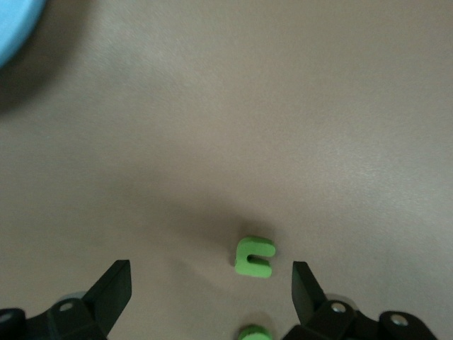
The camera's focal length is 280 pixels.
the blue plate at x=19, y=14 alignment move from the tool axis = left: 3.7 inches, up: 5.6 inches
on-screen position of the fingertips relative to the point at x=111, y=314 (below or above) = above
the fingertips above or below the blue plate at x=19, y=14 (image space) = below
